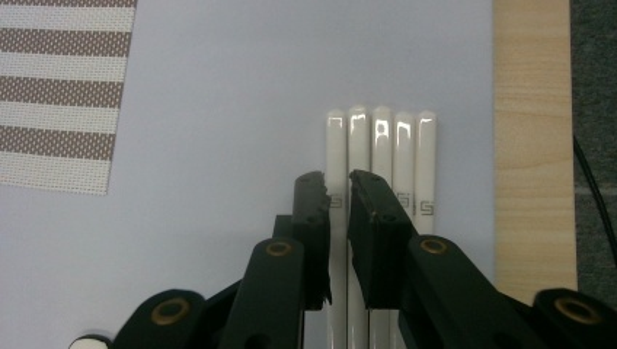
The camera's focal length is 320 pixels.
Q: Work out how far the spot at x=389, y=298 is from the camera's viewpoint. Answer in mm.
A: 75 millimeters.
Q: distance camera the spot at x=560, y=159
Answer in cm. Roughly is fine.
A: 13 centimeters.
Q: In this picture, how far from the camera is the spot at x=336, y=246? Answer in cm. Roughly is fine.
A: 10 centimeters.
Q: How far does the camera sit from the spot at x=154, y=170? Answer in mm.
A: 130 millimeters.
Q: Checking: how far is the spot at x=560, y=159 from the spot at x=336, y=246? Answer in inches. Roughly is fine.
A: 4 inches.
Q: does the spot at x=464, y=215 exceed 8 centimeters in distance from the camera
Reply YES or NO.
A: YES.
